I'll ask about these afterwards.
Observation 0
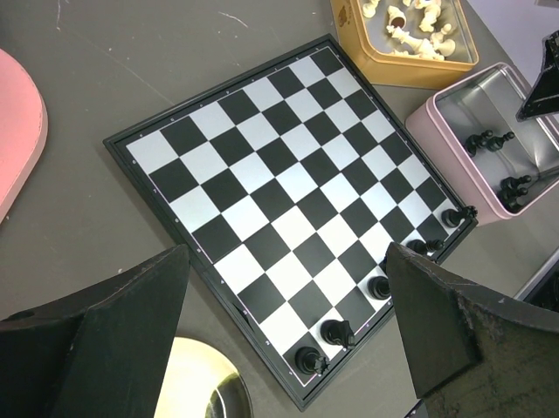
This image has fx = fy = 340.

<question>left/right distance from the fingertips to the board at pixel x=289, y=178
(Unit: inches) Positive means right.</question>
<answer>0.1</answer>
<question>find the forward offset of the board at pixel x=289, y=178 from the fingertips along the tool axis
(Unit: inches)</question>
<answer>7.2</answer>
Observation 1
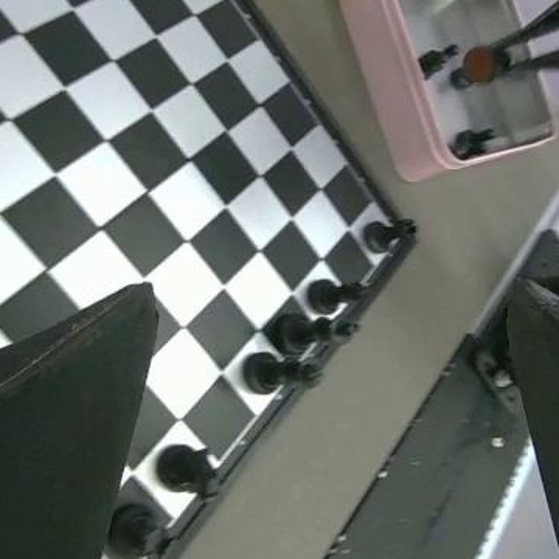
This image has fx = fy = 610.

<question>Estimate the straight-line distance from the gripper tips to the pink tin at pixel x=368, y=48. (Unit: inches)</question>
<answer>15.2</answer>
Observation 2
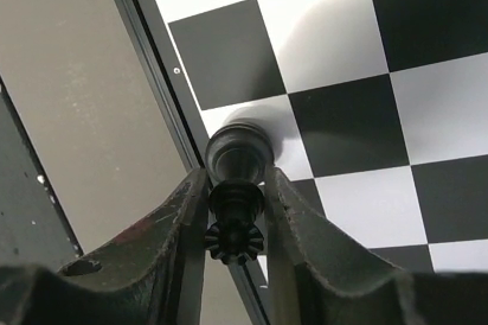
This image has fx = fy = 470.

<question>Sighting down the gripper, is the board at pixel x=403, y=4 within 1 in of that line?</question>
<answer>nope</answer>
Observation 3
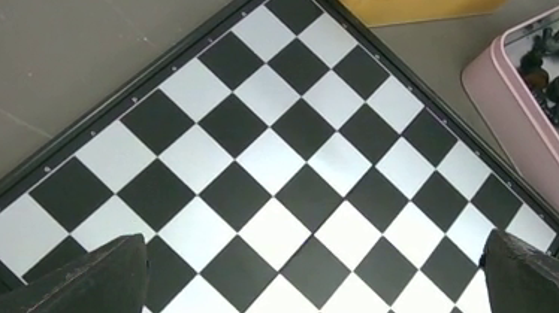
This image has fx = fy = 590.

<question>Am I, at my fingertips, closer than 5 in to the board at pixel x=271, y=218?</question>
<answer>nope</answer>
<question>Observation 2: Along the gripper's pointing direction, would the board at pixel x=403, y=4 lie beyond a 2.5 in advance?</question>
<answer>nope</answer>
